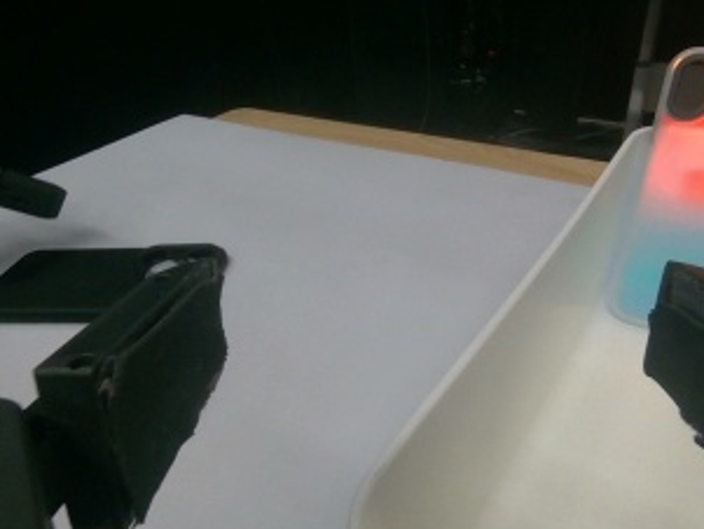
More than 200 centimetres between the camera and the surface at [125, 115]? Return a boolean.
false
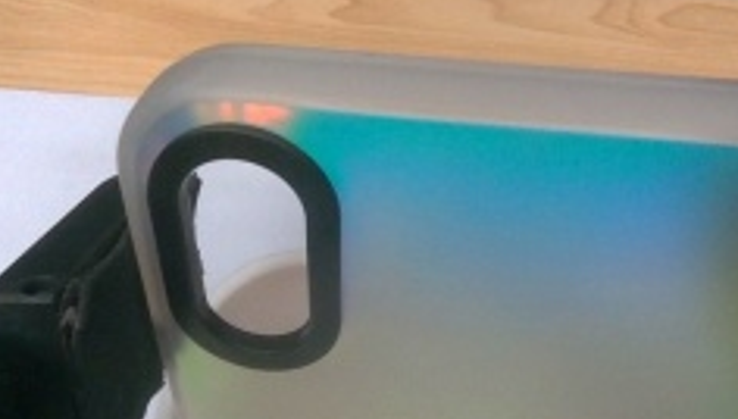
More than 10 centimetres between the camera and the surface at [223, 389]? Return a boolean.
false
